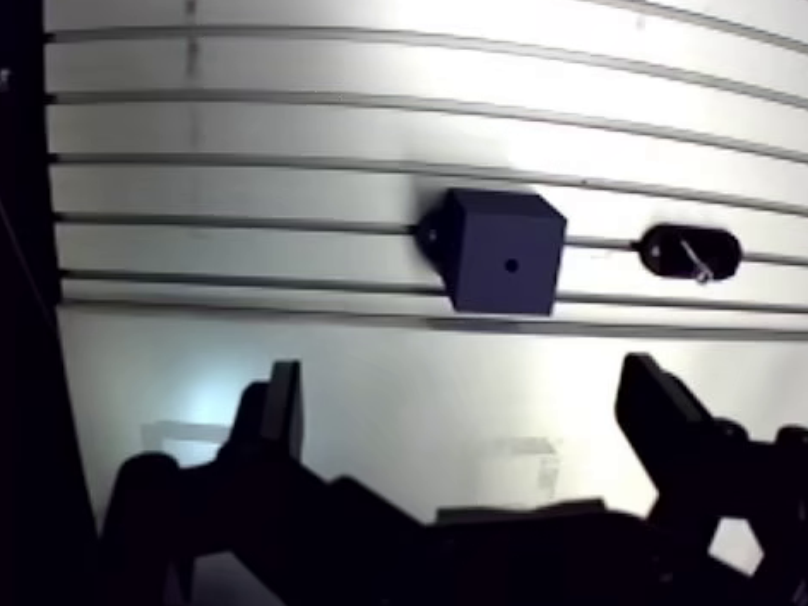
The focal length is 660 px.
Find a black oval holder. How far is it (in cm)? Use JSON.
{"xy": [689, 255], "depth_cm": 50.0}
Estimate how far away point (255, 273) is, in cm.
52.9
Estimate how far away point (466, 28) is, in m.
0.452
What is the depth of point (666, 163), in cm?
49.1
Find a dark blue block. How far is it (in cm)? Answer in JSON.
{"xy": [502, 255], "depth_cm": 45.0}
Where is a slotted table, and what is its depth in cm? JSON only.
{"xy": [308, 122], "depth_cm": 48.1}
